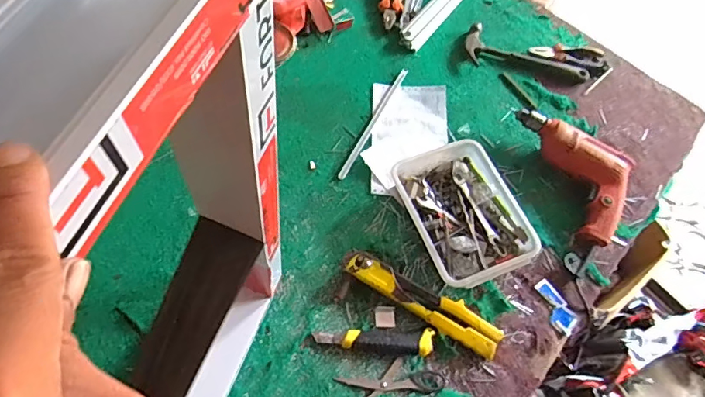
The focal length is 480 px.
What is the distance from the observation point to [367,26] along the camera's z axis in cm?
97.2

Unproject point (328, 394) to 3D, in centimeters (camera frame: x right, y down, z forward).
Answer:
(-3.4, 26.9, 67.9)

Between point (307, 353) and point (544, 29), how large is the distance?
2.715 feet

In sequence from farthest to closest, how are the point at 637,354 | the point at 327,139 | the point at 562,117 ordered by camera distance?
the point at 637,354, the point at 562,117, the point at 327,139

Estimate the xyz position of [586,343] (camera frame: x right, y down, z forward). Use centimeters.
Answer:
(64.4, 39.8, 138.6)

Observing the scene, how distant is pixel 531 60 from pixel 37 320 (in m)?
1.011

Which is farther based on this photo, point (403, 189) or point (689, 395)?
point (689, 395)

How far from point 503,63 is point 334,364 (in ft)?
2.185

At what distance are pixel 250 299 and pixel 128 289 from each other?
7.45 inches

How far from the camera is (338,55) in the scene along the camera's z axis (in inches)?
36.90

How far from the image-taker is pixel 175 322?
46.9cm

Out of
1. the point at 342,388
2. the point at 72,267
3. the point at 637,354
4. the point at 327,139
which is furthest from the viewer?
the point at 637,354

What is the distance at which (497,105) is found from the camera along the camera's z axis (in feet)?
3.074

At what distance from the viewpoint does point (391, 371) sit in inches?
27.72

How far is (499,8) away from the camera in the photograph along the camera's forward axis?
1.043 meters

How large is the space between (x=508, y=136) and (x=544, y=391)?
79.7 cm

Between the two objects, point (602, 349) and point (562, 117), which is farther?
point (602, 349)

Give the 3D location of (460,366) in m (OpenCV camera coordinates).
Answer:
(0.155, 0.242, 0.719)

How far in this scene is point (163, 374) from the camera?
452 millimetres

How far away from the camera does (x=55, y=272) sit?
0.427 feet

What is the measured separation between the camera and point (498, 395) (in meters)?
0.711

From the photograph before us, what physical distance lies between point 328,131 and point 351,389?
42.7cm
